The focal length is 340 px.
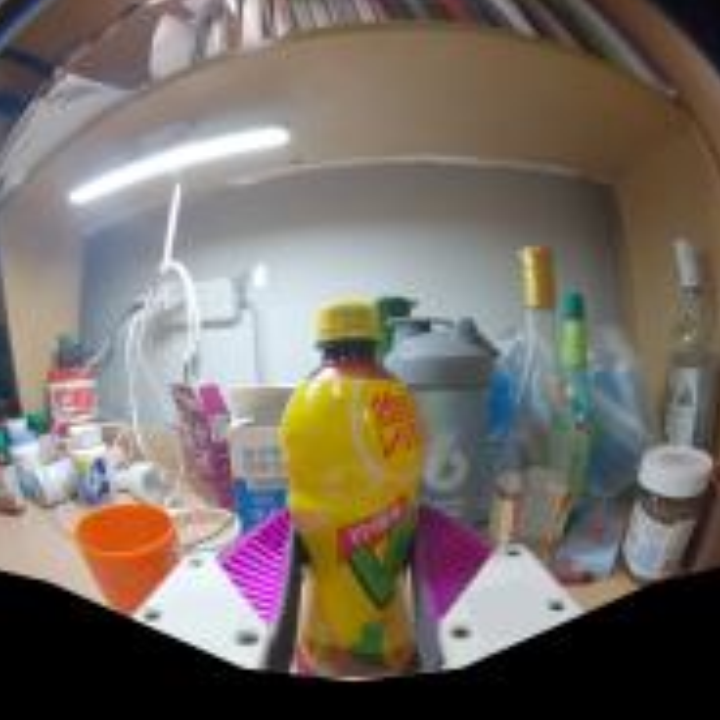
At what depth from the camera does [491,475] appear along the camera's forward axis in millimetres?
262

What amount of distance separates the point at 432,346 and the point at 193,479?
381 mm

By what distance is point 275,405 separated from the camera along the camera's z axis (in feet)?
1.069

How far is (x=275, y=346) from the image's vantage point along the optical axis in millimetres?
579

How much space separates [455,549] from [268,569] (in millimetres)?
59

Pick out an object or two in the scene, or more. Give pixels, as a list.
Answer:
- small orange plastic cup [127,549]
- cluttered desk [33,522]

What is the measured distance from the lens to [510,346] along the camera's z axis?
35.0 cm

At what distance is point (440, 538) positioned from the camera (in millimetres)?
104

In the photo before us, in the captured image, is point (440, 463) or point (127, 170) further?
point (127, 170)

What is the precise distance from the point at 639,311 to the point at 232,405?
588 mm

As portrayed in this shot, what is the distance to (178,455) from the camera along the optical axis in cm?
46.5

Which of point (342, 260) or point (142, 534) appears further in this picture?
point (342, 260)

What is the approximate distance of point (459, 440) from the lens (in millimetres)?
242

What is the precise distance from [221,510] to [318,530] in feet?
1.067

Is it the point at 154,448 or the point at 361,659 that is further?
the point at 154,448

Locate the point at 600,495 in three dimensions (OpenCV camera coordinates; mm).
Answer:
(301, 165, 319)

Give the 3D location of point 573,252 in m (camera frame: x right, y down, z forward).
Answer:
(0.389, -0.199, 0.511)

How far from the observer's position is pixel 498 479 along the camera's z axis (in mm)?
252
